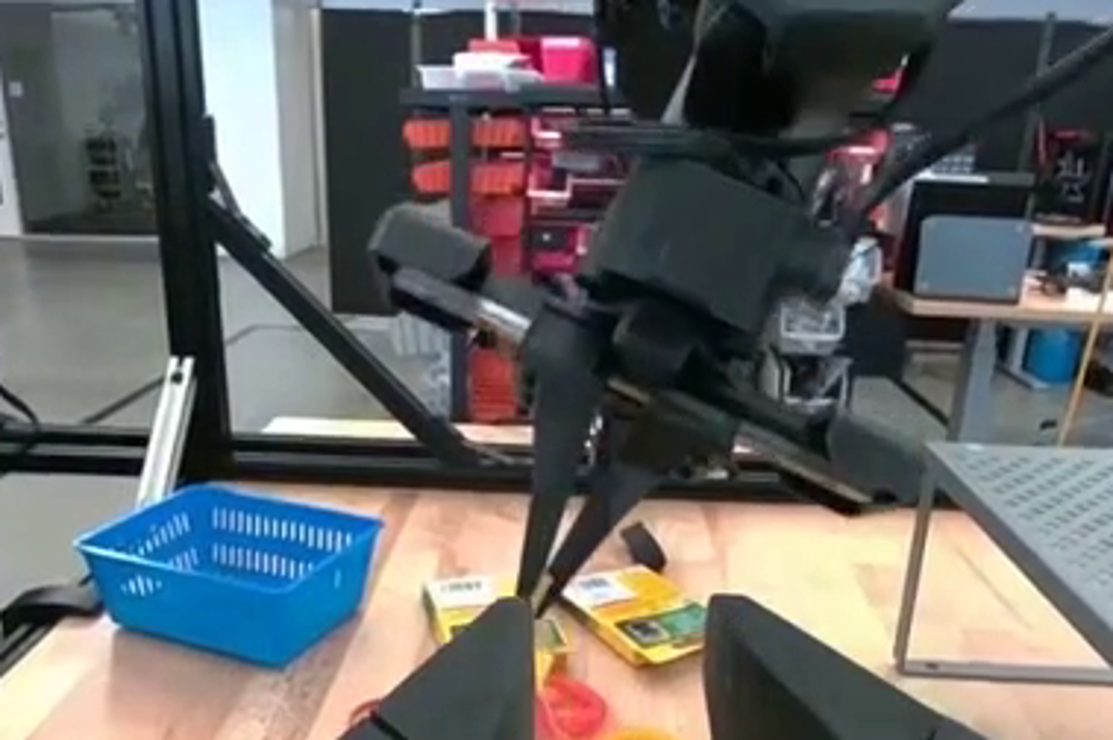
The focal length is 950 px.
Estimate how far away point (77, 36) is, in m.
4.79
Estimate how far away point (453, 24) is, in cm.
441.9
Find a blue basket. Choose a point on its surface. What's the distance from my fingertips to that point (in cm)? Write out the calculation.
Where the fingertips would meet: at (618, 632), depth ≈ 10.9 cm
Blue basket: at (262, 600), depth ≈ 51.0 cm
Ahead = object depth − fingertip depth = 51.0 − 10.9 = 40.1 cm
Right of the fingertips ≈ -15.3 cm
Down from the fingertips ≈ 5.1 cm
Total distance = √(ahead² + right² + down²) = √(40.1² + (-15.3)² + 5.1²) = 43.2 cm
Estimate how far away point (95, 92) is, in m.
4.87
